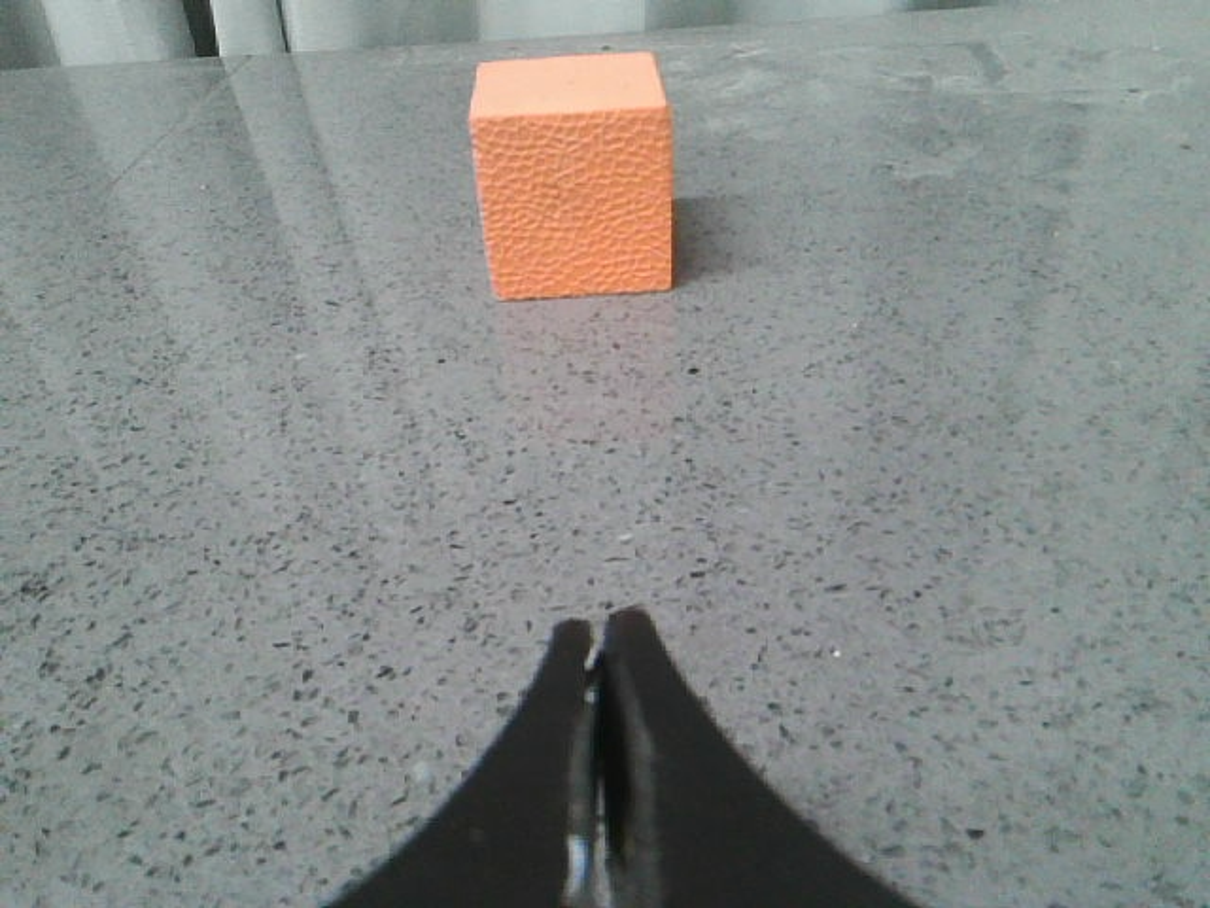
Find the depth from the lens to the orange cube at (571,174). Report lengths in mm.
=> Approx. 282 millimeters
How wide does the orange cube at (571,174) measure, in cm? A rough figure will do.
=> Approx. 6 centimeters
